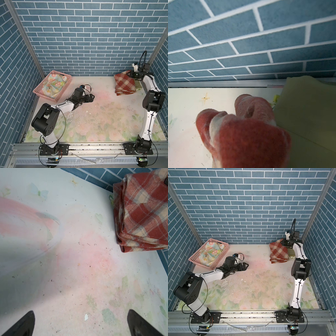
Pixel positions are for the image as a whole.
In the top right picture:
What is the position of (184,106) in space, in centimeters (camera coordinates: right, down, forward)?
(-22.9, 7.1, 35.8)

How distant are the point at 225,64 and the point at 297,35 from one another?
16.6 centimetres

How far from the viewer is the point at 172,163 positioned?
28.7 cm

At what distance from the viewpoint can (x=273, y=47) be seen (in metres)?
0.203

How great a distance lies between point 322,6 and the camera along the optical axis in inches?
5.35

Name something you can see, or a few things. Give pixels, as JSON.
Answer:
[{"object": "olive green skirt", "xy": [332, 125]}]

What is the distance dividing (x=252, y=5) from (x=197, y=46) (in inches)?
5.51

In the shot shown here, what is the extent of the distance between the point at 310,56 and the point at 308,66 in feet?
0.107

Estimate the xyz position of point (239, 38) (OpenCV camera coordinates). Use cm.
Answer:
(-2.1, -7.2, 19.3)

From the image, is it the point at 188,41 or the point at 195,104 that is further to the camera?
the point at 195,104

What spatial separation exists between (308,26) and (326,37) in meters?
0.034

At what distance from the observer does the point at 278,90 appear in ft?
0.885

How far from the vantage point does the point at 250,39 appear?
7.63 inches

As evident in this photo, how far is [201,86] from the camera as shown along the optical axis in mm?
381

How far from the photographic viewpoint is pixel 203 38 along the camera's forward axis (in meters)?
0.205

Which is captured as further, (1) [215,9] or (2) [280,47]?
(2) [280,47]

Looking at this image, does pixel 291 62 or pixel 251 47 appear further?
pixel 291 62

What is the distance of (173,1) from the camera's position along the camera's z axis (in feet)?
0.491
